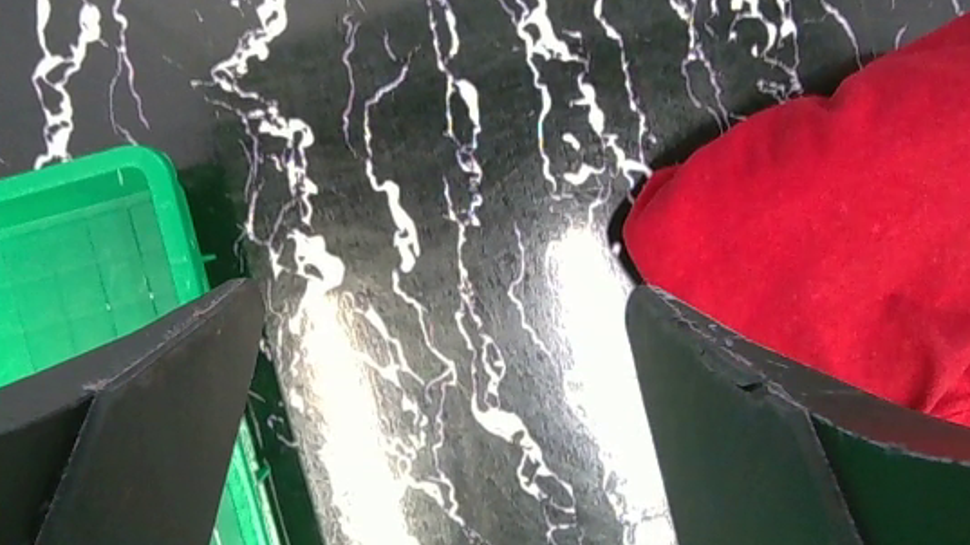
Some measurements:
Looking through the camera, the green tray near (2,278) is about 40.4 centimeters away.
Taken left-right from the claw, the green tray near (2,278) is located 25.9 centimeters left.
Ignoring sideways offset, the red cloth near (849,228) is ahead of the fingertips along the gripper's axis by 13.6 centimeters.
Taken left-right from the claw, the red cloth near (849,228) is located 19.7 centimeters right.
